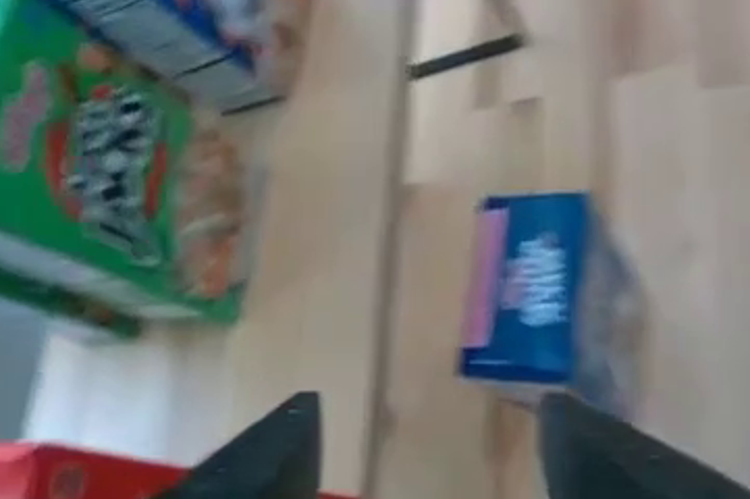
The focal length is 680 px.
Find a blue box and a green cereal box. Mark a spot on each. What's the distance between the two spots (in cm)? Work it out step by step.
Blue box: pixel (553, 317), depth ≈ 23.1 cm
Green cereal box: pixel (67, 179), depth ≈ 21.2 cm
Gap in the image plane ≈ 16.5 cm
Depth gap = 23.1 − 21.2 = 1.9 cm
Distance = √(gap in the image plane² + depth gap²) = √(16.5² + 1.9²) = 16.6 cm
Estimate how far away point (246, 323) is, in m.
0.271
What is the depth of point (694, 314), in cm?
32.3
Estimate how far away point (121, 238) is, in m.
0.228
